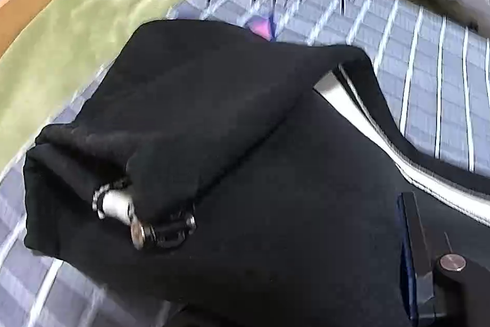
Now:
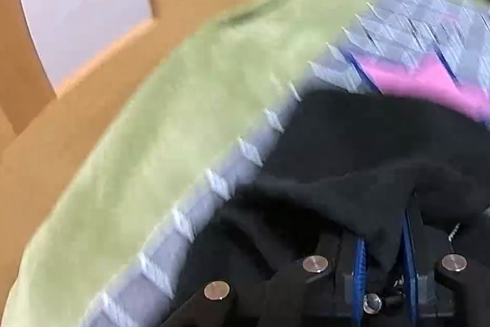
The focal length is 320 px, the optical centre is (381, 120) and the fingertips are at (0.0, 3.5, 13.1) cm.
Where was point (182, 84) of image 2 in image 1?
[41, 42]
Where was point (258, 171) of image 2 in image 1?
[75, 117]
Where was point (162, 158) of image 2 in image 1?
[16, 111]
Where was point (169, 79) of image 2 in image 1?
[32, 38]
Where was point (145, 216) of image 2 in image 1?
out of view
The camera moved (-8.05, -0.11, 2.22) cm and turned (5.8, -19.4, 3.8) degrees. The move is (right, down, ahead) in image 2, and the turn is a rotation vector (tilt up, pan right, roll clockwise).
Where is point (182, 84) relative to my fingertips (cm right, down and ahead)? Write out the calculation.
Same point in image 1: (41, 42)
Lens distortion: too large to triangulate
Estimated depth ≈ 25.8 cm
Right of the camera ≈ -18.7 cm
Down from the camera ≈ -3.4 cm
Offset = (right, down, depth) - fingertips = (-18.7, -3.4, 25.8) - (0.0, 3.5, 13.1) = (-18.7, -6.9, 12.7) cm
Is that point where the fingertips would close? no
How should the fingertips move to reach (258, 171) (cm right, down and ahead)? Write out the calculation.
Same point in image 1: (75, 117)
Lens distortion: too large to triangulate
Estimated depth ≈ 19.4 cm
Right of the camera ≈ -7.9 cm
Down from the camera ≈ 3.3 cm
Offset = (right, down, depth) - fingertips = (-7.9, 3.3, 19.4) - (0.0, 3.5, 13.1) = (-7.9, -0.2, 6.3) cm
Is that point where the fingertips would close? no
